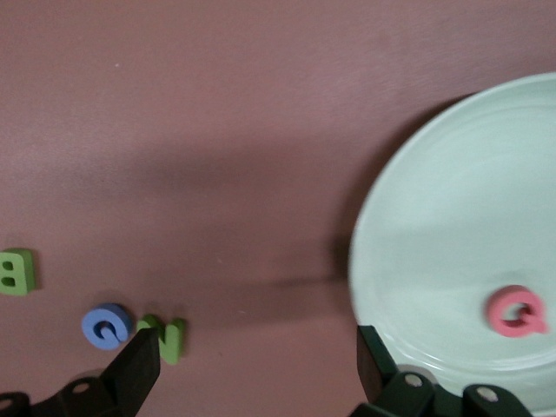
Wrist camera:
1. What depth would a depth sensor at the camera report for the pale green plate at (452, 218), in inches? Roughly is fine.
8in
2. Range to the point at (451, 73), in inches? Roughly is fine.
7in
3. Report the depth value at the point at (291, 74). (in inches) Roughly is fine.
8in
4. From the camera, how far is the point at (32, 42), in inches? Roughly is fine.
8in
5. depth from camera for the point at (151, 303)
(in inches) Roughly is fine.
9in
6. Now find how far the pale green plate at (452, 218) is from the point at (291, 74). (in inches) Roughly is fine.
5in
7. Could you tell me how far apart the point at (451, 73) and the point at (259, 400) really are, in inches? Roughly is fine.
10in
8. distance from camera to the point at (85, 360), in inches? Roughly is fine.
10in
